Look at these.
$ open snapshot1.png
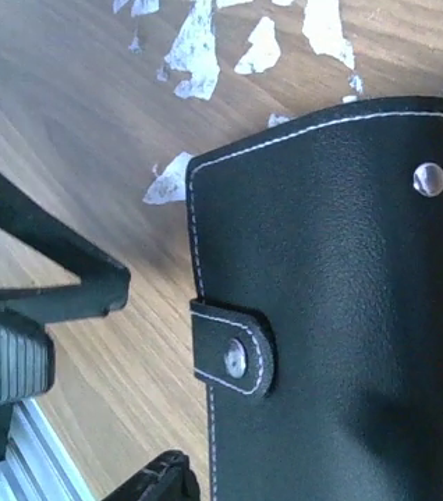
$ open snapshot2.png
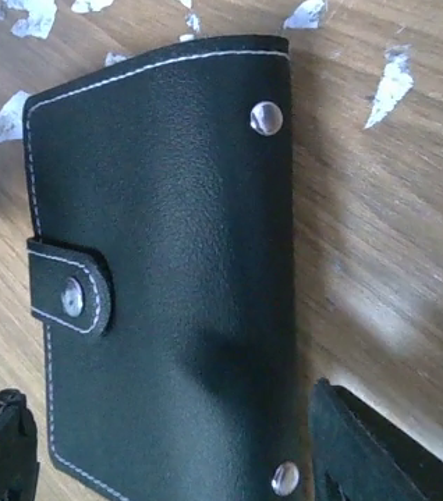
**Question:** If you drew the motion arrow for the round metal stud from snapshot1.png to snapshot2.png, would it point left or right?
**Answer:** left

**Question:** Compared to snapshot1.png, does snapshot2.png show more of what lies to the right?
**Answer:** yes

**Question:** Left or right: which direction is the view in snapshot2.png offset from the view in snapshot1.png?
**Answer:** right

